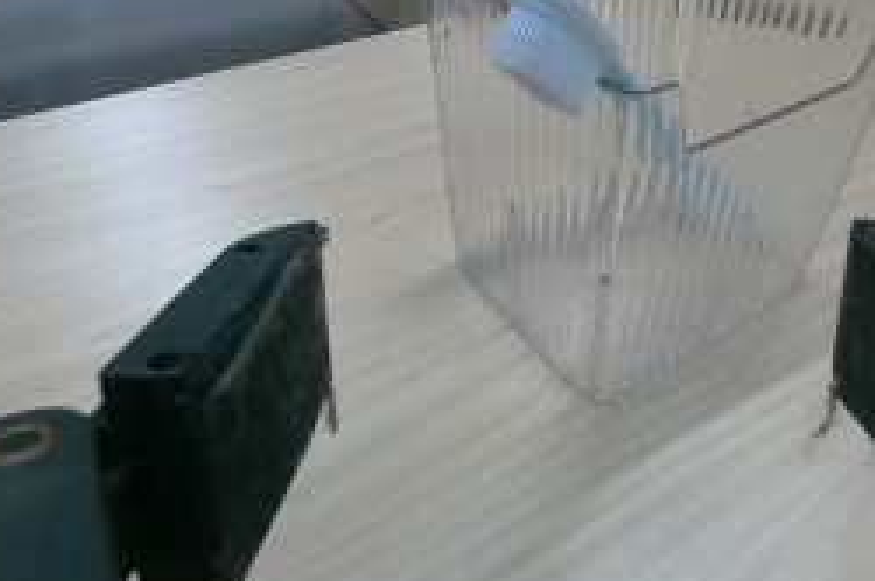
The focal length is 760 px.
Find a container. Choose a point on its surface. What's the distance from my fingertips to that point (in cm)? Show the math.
Where the fingertips would meet: pixel (589, 264), depth ~ 11.4 cm
Container: pixel (642, 204), depth ~ 17.6 cm
Ahead = object depth - fingertip depth = 17.6 - 11.4 = 6.2 cm
Right of the fingertips ~ 1.7 cm
Down from the fingertips ~ -1.0 cm
Total distance = sqrt(ahead**2 + right**2 + down**2) = sqrt(6.2**2 + 1.7**2 + (-1.0)**2) = 6.5 cm
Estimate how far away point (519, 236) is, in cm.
21.7
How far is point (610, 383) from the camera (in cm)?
21.8
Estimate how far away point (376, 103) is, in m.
0.362
